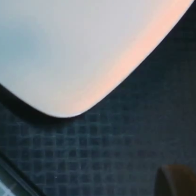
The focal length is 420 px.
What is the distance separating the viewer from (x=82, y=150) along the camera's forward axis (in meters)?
0.38

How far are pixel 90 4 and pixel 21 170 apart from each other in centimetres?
17.0

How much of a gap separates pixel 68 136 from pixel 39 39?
0.304 ft

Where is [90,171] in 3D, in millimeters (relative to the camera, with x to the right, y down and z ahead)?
(-7, 64, 373)

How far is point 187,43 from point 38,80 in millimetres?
160

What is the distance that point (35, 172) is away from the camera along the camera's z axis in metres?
0.36

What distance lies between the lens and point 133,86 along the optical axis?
40.9cm

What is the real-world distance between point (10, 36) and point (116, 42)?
0.10 metres

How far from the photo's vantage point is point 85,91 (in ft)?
1.23

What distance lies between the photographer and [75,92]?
0.37 meters

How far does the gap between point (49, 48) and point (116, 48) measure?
6.2 centimetres

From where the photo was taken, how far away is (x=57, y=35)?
1.284ft

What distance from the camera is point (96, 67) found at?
1.283 ft

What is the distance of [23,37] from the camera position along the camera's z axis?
38.2 cm

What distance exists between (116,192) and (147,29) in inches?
6.03

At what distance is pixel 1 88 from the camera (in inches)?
14.54

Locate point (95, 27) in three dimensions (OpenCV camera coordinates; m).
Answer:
(-0.003, -0.067, 0.404)

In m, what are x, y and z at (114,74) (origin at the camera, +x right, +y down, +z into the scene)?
(0.015, -0.022, 0.386)
